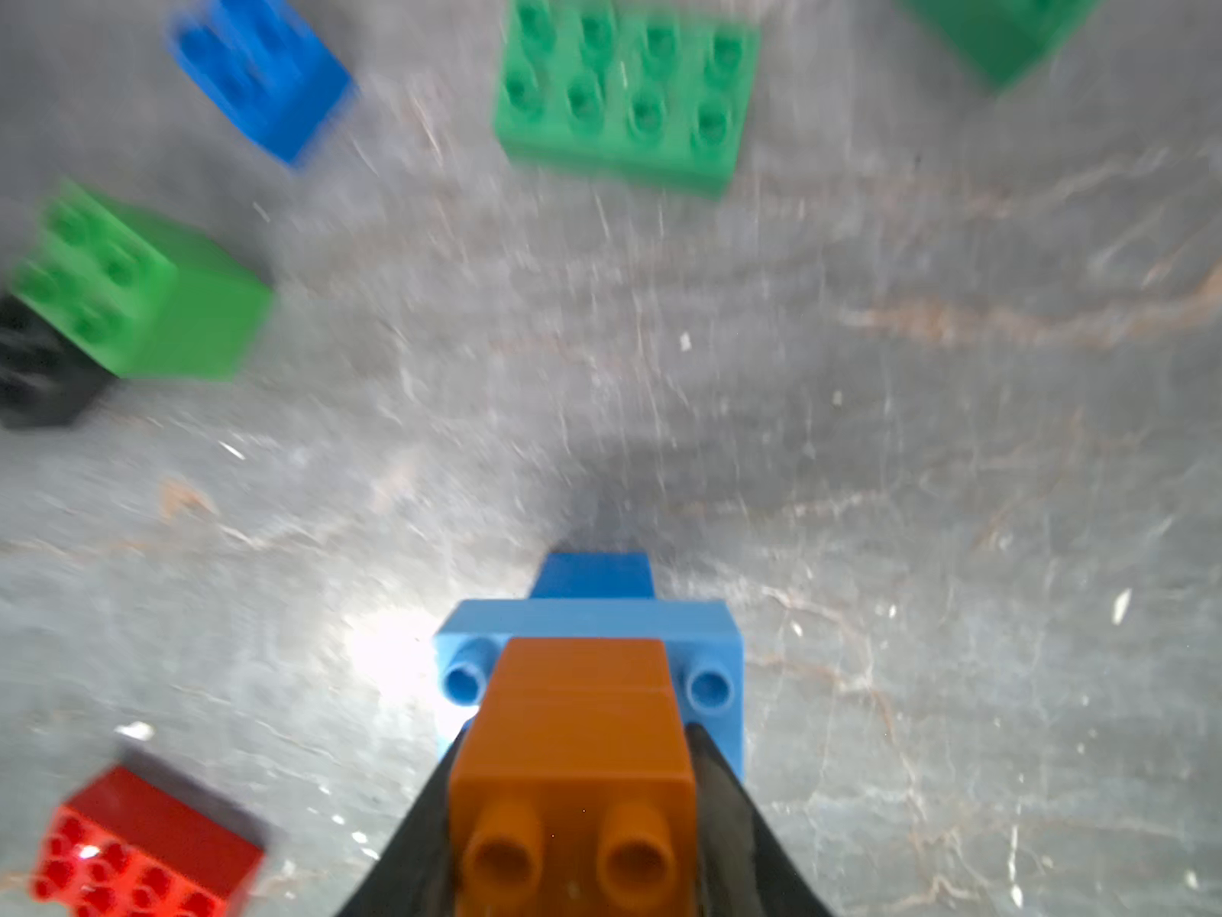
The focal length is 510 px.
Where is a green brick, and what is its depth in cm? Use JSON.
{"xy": [625, 87], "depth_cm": 12.9}
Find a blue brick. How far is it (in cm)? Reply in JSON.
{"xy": [248, 49], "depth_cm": 13.6}
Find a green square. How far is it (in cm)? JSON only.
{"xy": [1007, 36], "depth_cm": 12.6}
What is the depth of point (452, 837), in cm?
6.8
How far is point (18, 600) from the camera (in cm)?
18.4
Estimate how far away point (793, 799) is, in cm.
16.3
